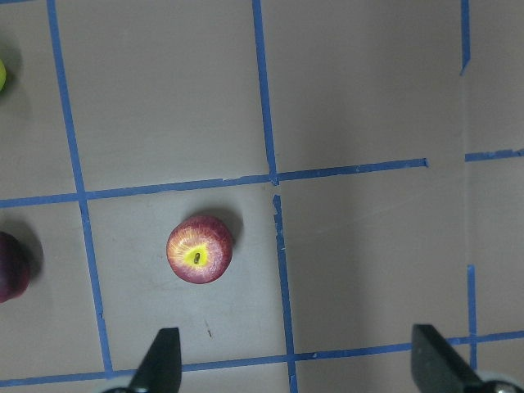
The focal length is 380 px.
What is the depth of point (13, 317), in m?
0.491
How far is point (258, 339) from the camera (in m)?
0.497
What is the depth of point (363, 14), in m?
0.447
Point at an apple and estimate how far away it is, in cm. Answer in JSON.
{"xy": [199, 249], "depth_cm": 41.6}
